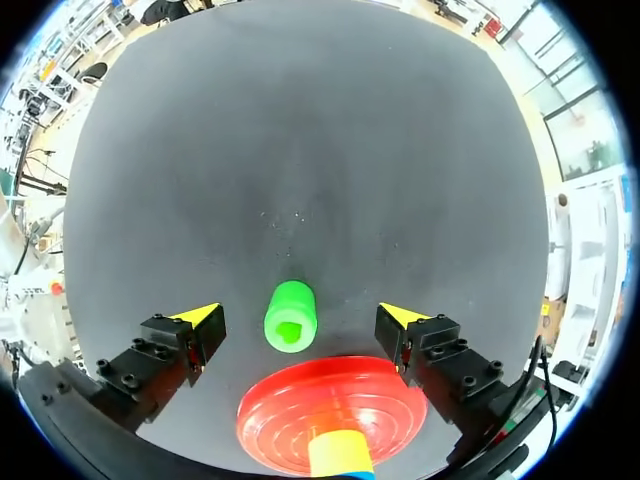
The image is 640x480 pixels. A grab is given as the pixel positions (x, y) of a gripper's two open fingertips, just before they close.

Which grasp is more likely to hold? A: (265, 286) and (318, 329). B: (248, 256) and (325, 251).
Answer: A

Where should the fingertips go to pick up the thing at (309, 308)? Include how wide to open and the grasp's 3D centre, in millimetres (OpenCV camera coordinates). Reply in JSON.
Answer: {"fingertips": [[254, 302], [332, 314]], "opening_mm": 45, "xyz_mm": [-8, 43, 114]}

